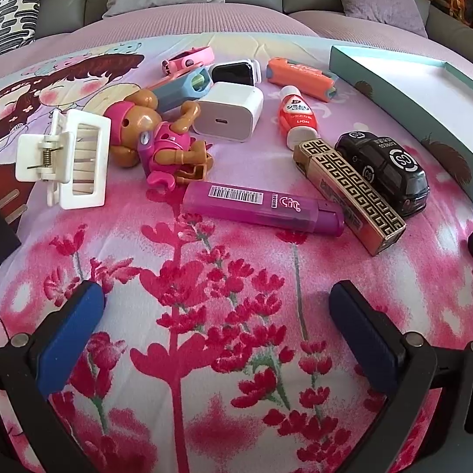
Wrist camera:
Input: To crop this photo so the black toy car near (379, 160) stays in but the magenta lighter near (219, 201) is cut off, which side should I trim from, right or left?
[a] right [b] left
Output: b
Input: When passing the magenta lighter near (219, 201) over to the black toy car near (379, 160), does the object travel rightward in the photo?
[a] yes [b] no
Output: a
